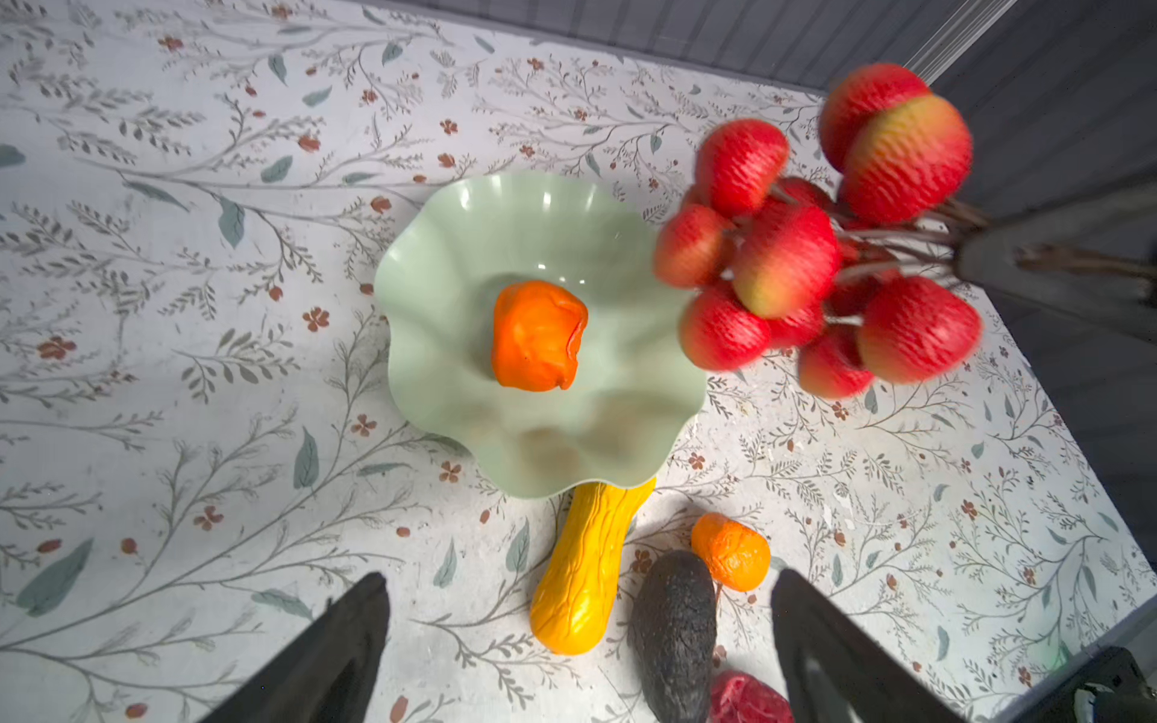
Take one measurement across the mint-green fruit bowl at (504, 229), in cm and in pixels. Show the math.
Actual size ~ 21.6 cm
Edge pixels: (515, 173), (564, 490)
Apparent size = sqrt((564 - 515)**2 + (490 - 173)**2) = 321 px
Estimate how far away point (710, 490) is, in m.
0.328
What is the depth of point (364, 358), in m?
0.281
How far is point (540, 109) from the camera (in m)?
0.429
